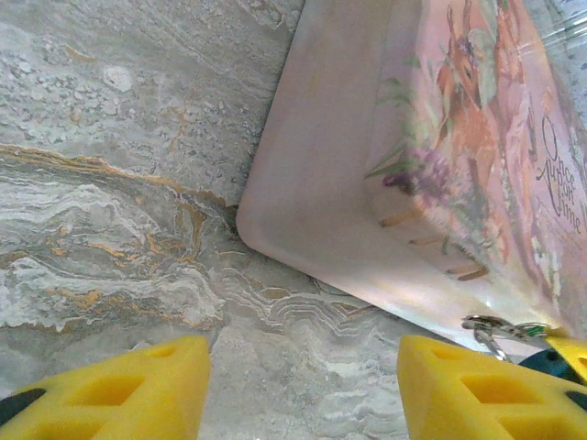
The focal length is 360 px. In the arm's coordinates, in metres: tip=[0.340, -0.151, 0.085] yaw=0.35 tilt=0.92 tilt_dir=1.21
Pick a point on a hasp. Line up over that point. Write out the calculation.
Hasp: at (495, 325)
Where the gripper would land: (190, 332)
Gap right in the image ≈ 0.109 m
Gap up in the image ≈ 0.001 m
Image right, in the arm's axes = (cos(yaw), sin(yaw)) = (cos(0.35), sin(0.35)) = (0.939, 0.343)
Image up, in the arm's axes = (-sin(yaw), cos(yaw)) = (-0.343, 0.939)
Move = gap right × image right + gap up × image up = 0.109 × (0.939, 0.343) + 0.001 × (-0.343, 0.939) = (0.102, 0.038) m
Goal = tip + move = (0.340, -0.151) + (0.102, 0.038) = (0.442, -0.113) m
Length of the move = √(0.102² + 0.038²) = 0.109 m
Already lined up (within 0.02 m)? 0.109 ≥ 0.02, so no
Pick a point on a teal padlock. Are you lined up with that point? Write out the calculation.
Teal padlock: at (550, 363)
Where the gripper would land: (190, 332)
Gap right in the image ≈ 0.131 m
Gap up in the image ≈ -0.016 m
Image right, in the arm's axes = (cos(yaw), sin(yaw)) = (cos(0.35), sin(0.35)) = (0.939, 0.343)
Image up, in the arm's axes = (-sin(yaw), cos(yaw)) = (-0.343, 0.939)
Move = gap right × image right + gap up × image up = 0.131 × (0.939, 0.343) + (-0.016) × (-0.343, 0.939) = (0.128, 0.030) m
Goal = tip + move = (0.340, -0.151) + (0.128, 0.030) = (0.468, -0.121) m
Length of the move = √(0.128² + 0.030²) = 0.131 m
Lined up (within 0.02 m)? 0.131 ≥ 0.02, so no
